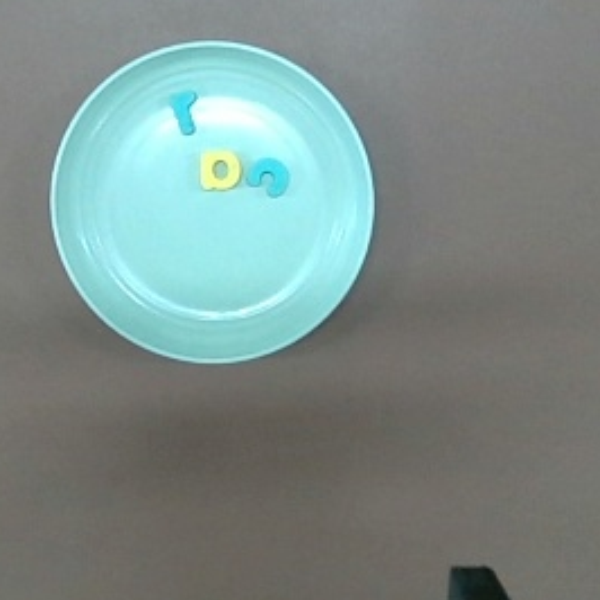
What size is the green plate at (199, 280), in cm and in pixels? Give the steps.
True span: about 20.0 cm
Opposite edges: (50, 203), (375, 203)
Span in the image = 375 - 50 = 325 px
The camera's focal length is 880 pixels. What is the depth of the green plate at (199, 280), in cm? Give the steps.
Distance = focal length * true span / span in the image = 880 * 20.0 / 325 = 54.2 cm
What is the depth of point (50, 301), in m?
0.572
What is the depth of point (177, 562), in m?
0.596
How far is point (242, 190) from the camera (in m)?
0.552
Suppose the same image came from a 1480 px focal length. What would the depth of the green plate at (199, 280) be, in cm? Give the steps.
Distance = focal length * true span / span in the image = 1480 * 20.0 / 325 = 91.1 cm
